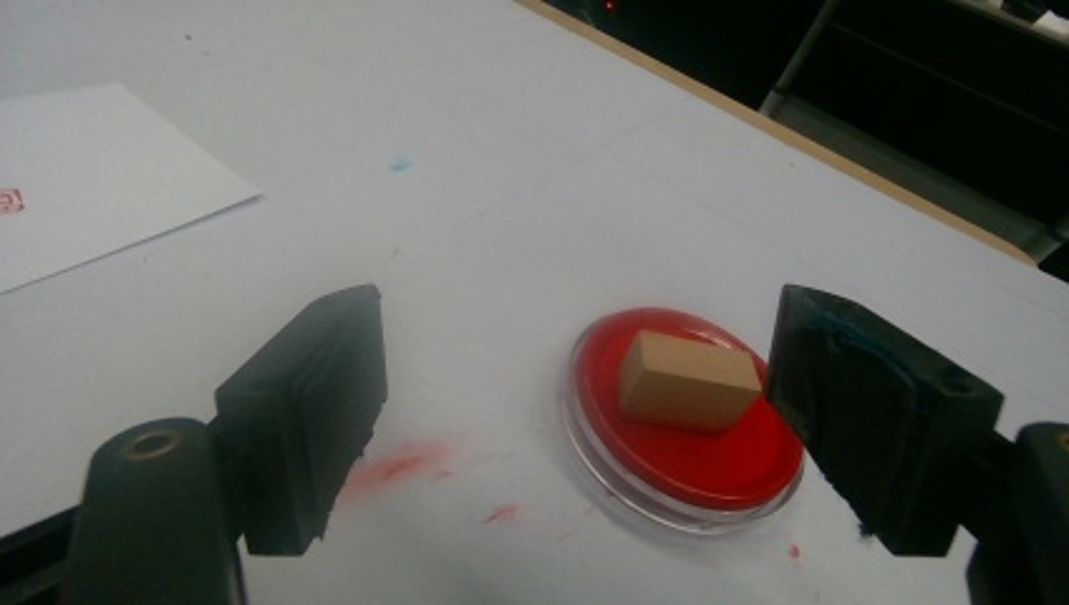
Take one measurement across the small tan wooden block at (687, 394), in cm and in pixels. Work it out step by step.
Real size ≈ 2.6 cm
Endpoints: (680, 427), (700, 341)
Size in the image = √((700 - 680)² + (427 - 341)²) = 88 px
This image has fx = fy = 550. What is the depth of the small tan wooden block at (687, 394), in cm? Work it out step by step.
Depth = focal length × real size / size in the image = 550 × 2.6 / 88 = 16.2 cm
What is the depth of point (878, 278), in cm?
29.6
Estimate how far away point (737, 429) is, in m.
0.170
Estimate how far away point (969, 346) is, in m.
0.272
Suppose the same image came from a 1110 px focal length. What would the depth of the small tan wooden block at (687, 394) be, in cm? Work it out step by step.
Depth = focal length × real size / size in the image = 1110 × 2.6 / 88 = 32.8 cm
